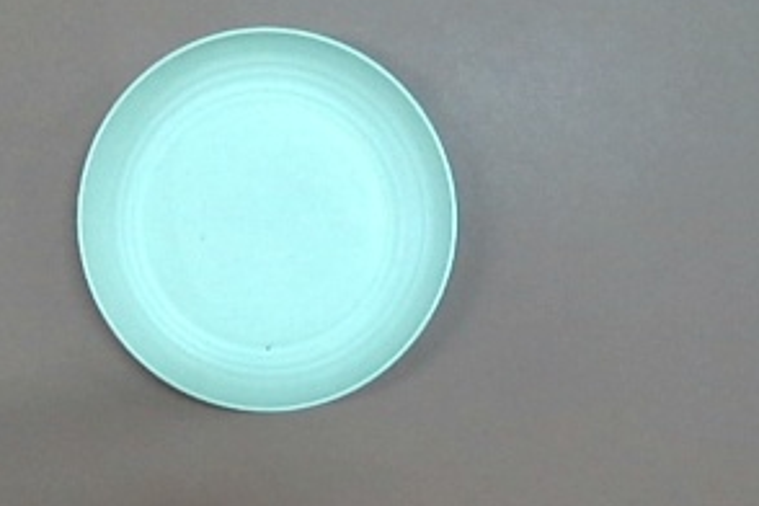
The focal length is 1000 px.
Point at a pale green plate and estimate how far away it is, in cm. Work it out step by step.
Pixel: (267, 187)
Edge pixels: (267, 29), (267, 409)
Apparent size = 409 - 29 = 380 px
True size: about 22.4 cm
Depth = focal length * true size / apparent size = 1000 * 22.4 / 380 = 58.9 cm
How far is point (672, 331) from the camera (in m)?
0.627
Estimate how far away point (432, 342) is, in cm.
62.5
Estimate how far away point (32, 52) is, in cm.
59.4
